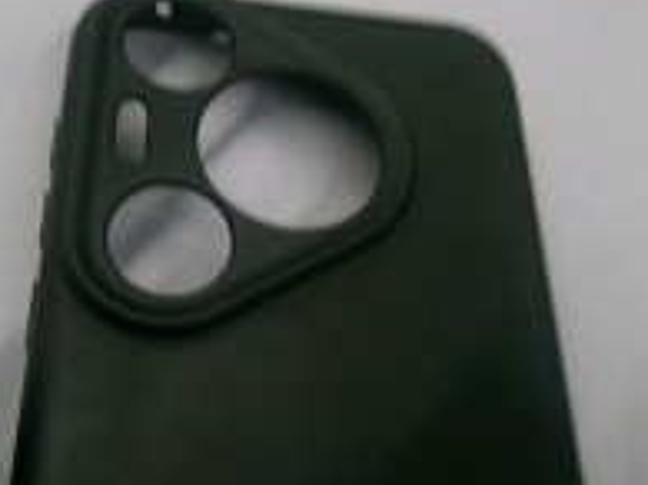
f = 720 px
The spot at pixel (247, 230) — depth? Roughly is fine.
~104 mm
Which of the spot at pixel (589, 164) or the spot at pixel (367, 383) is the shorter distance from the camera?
the spot at pixel (367, 383)
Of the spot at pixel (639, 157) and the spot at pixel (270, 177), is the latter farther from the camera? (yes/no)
no
